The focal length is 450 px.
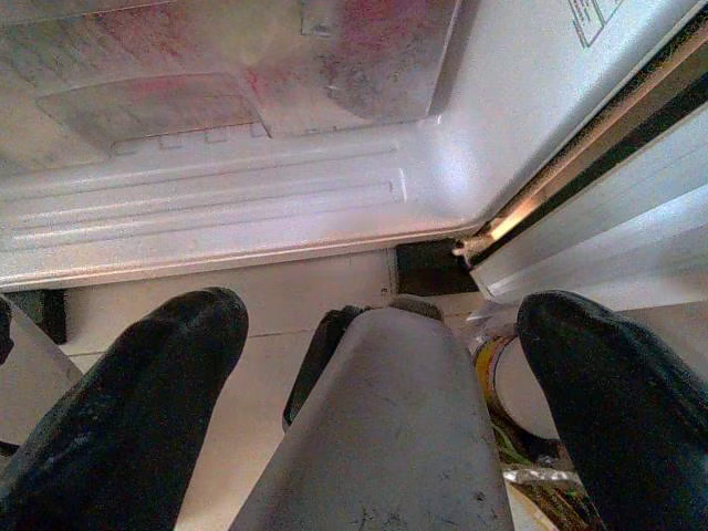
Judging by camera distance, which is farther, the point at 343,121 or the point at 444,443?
the point at 343,121

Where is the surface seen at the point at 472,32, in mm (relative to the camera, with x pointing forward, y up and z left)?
(326, 168, -85)

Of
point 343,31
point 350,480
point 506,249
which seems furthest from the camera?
point 506,249

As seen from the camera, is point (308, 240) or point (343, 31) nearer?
point (343, 31)

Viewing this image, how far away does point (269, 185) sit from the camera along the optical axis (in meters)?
0.47

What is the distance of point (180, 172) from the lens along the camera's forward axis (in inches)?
18.64

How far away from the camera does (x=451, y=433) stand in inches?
4.39

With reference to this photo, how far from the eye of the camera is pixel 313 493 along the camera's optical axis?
91 millimetres

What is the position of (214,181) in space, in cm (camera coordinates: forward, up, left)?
(47.1, 8.4, 15.0)

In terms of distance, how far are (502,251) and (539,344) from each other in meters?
0.30

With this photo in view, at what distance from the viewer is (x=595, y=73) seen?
0.20m

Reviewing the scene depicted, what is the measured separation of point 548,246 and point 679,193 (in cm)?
13.6

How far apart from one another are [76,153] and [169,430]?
497 mm

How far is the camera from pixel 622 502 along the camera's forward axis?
0.07 m

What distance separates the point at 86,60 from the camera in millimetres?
331

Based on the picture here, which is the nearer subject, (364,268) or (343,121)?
(343,121)

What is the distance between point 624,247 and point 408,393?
13.9cm

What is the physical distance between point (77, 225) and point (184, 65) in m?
0.24

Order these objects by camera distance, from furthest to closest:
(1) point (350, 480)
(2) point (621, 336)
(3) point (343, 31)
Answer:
(3) point (343, 31)
(1) point (350, 480)
(2) point (621, 336)

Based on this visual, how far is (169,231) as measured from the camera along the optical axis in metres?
0.47

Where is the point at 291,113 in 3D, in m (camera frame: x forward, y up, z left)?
(0.423, 0.141, 0.062)

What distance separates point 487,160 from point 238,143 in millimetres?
252

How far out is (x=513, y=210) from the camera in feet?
1.18
